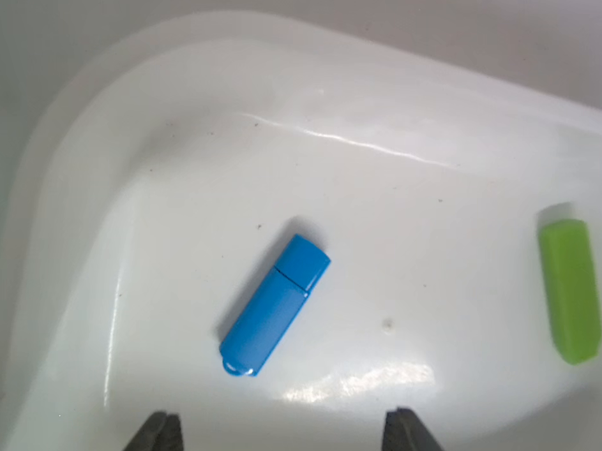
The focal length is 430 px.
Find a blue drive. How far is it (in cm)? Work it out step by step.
Position in the image: (278, 300)
Endpoints: (230, 372), (314, 244)
Apparent size = sqrt((314 - 230)^2 + (372 - 244)^2) = 153 px
True size ≈ 5.4 cm
Distance = focal length * true size / apparent size = 430 * 5.4 / 153 = 15.2 cm
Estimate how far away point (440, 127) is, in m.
0.17
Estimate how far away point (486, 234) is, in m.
0.18
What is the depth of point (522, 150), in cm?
17.5
